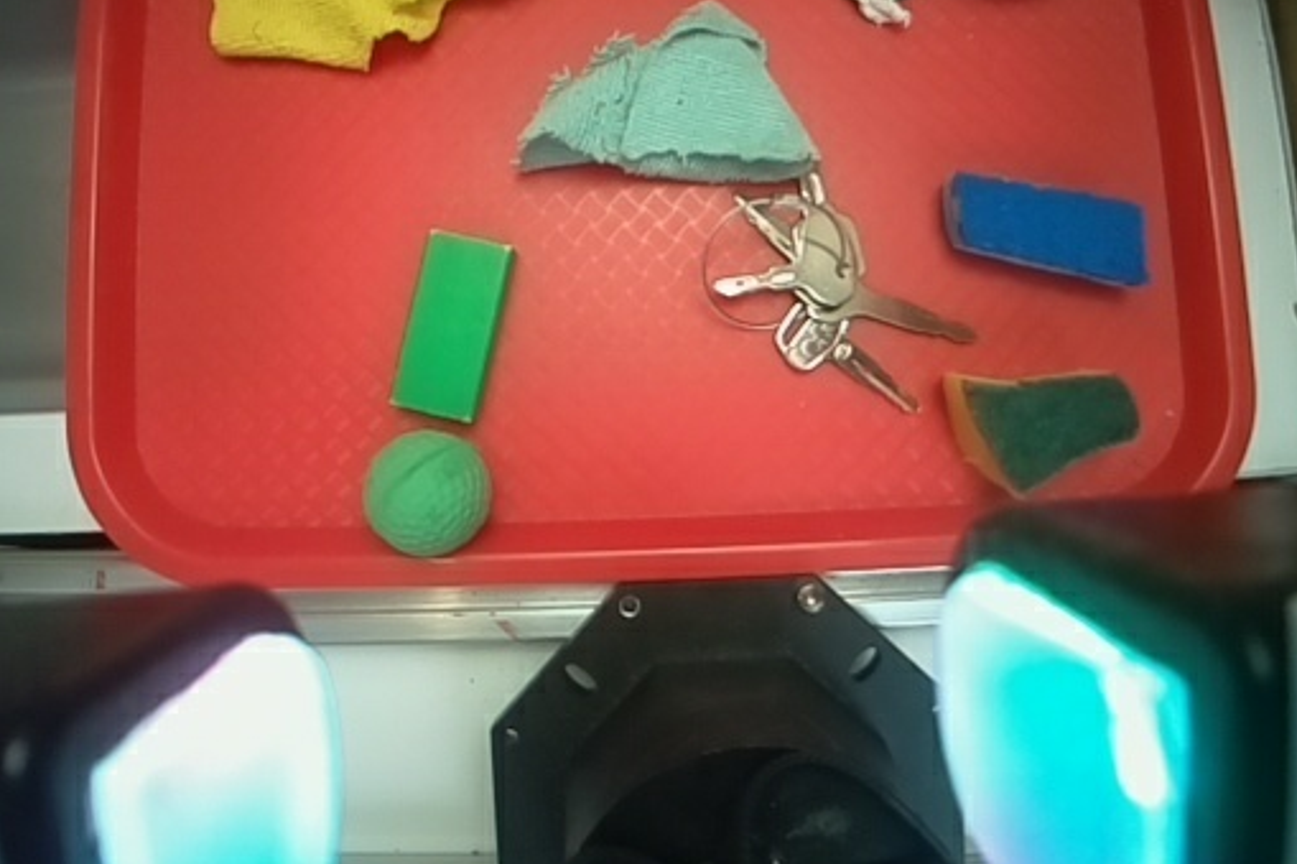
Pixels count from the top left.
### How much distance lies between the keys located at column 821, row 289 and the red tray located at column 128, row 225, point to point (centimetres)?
24.7 centimetres

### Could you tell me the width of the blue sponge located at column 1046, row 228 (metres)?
0.029 metres

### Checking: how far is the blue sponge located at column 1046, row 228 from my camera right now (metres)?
0.279 metres

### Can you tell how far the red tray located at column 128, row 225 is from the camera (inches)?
11.5 inches

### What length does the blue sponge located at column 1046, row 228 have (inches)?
2.8 inches

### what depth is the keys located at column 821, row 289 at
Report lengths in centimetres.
29.3 centimetres

